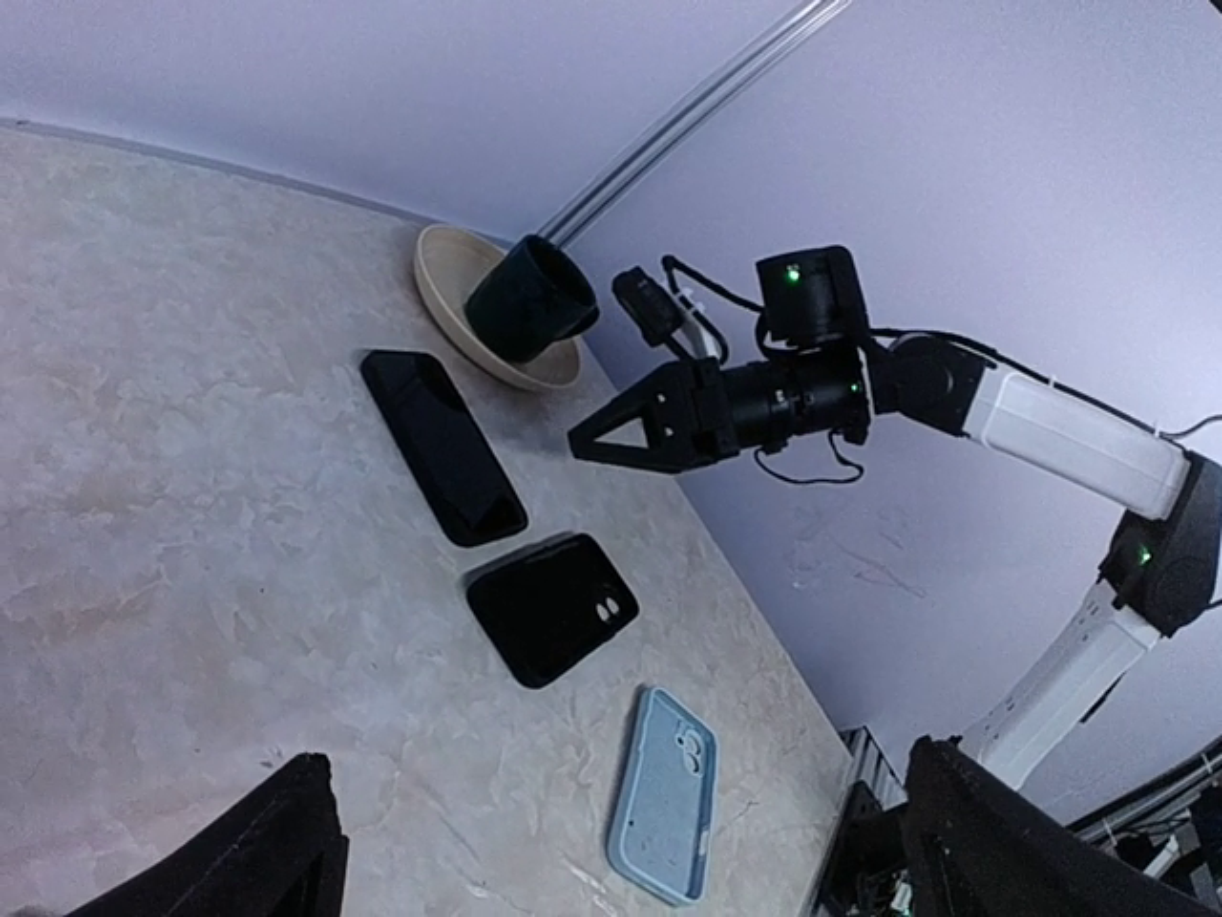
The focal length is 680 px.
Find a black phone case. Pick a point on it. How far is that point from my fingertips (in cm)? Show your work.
Where the fingertips would meet: pixel (621, 793), depth ≈ 9.4 cm
Black phone case: pixel (548, 606), depth ≈ 43.5 cm
Forward = object depth - fingertip depth = 43.5 - 9.4 = 34.1 cm
Right of the fingertips ≈ -4.3 cm
Down from the fingertips ≈ 4.5 cm
Total distance = √(forward² + right² + down²) = √(34.1² + (-4.3)² + 4.5²) = 34.7 cm
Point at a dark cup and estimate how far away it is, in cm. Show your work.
Pixel: (537, 300)
Edges: (495, 269), (562, 336)
Size in pixels = √((562 - 495)² + (336 - 269)²) = 95 px
Real size ≈ 8.3 cm
Distance = focal length × real size / size in pixels = 680 × 8.3 / 95 = 59.4 cm
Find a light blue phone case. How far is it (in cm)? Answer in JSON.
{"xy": [659, 835], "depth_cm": 37.3}
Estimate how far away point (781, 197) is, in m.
0.739
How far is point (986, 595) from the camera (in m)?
0.664
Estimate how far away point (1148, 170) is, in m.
0.532
